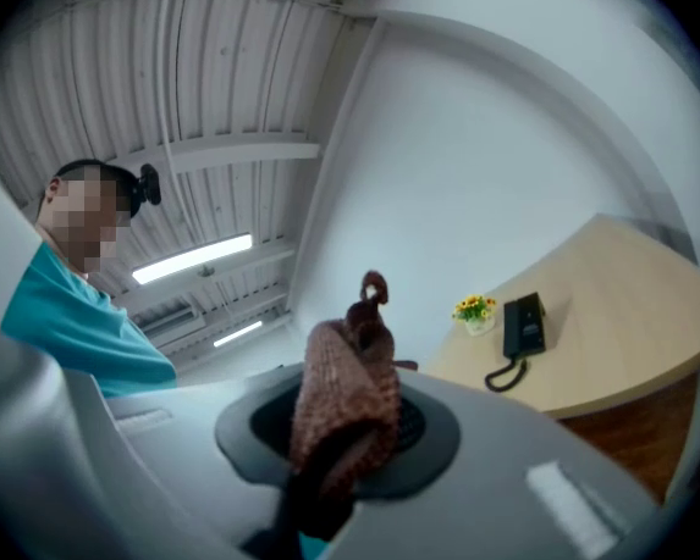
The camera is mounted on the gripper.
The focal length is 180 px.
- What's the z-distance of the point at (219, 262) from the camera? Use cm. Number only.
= 223
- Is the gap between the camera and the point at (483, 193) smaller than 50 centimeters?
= Nope.
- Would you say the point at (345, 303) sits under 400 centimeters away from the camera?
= Yep.
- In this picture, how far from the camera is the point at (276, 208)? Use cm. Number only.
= 223
